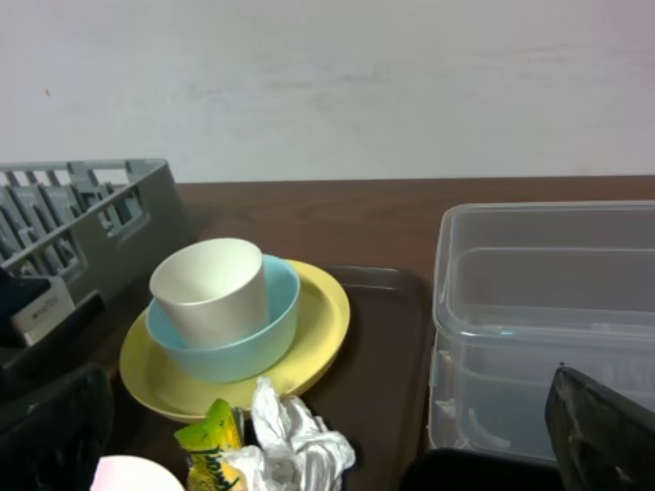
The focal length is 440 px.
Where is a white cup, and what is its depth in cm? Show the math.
Position in the image: (208, 285)
Endpoints: (200, 241), (221, 346)
Size in pixels = √((221 - 200)² + (346 - 241)²) = 107 px
Physical size ≈ 7.8 cm
Distance from the camera = focal length · physical size / size in pixels = 440 · 7.8 / 107 = 32.1 cm
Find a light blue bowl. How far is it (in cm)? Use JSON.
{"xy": [235, 362], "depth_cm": 30.5}
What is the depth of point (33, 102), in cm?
71.6
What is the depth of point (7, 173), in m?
0.588
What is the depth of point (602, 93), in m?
0.486
